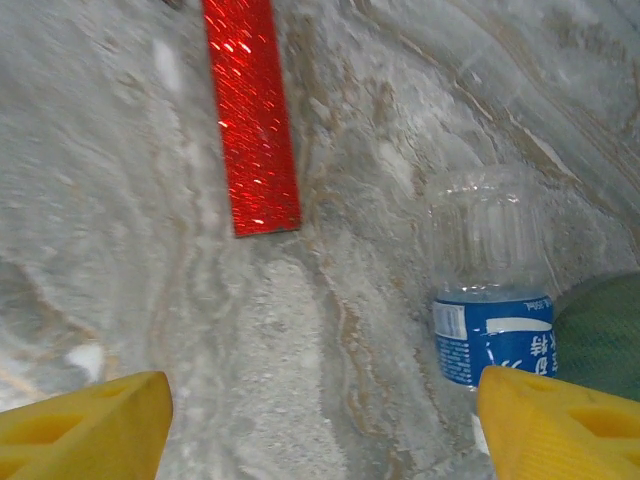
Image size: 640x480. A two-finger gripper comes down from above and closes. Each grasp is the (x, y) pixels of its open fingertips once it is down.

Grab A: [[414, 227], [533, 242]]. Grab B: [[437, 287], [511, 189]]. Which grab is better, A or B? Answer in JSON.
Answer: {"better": "A", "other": "slips"}

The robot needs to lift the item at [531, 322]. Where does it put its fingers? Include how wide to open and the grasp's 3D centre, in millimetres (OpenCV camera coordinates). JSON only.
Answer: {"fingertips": [[409, 235], [541, 253]], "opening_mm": 85, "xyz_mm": [92, 3, 229]}

